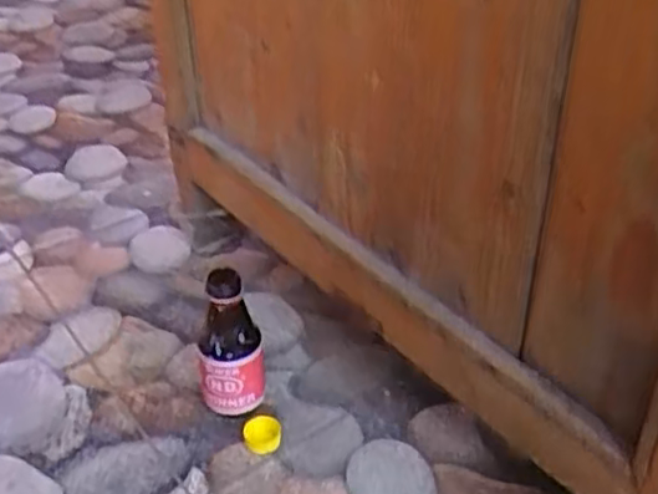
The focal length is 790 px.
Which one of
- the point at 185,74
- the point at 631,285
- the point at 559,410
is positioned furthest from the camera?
the point at 185,74

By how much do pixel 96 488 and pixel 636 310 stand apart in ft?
1.455

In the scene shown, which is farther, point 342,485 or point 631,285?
point 342,485

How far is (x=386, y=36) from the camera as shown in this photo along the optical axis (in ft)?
1.983

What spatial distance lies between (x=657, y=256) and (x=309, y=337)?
0.459 meters

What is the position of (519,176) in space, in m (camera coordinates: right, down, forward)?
(0.116, -0.043, 0.480)

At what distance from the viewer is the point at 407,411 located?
695 mm

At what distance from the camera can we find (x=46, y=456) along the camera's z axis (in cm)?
67.8

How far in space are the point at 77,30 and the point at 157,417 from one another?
1.204 metres

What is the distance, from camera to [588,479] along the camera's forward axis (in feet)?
1.567

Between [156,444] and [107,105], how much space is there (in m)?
0.787

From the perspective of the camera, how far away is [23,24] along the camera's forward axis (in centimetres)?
175.3

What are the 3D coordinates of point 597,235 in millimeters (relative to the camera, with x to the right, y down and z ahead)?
(149, -6, 434)

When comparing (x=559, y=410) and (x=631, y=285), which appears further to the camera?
(x=559, y=410)

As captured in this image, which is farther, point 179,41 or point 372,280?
point 179,41

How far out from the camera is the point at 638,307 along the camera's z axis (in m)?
0.431

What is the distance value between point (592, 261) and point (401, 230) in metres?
0.198

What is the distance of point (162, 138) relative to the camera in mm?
1188

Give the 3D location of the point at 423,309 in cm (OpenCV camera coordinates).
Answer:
(6.9, 4.5, 57.8)

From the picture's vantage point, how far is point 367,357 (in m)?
0.769

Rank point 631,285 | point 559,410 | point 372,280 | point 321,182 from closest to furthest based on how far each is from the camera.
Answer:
point 631,285, point 559,410, point 372,280, point 321,182

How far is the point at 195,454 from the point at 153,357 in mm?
145

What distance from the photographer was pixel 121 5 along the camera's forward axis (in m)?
1.957
